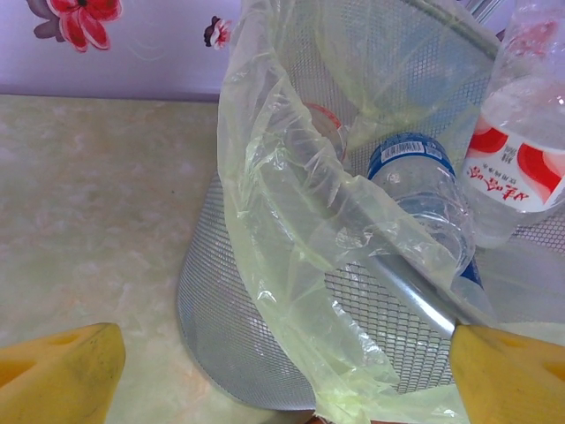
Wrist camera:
Relative to the end effector, the red-and-white label near (534, 187) falls on the right.
Projected onto the approach axis, the distance from the fingertips to the red-and-white label near (534, 187) comes to 10.8 cm.
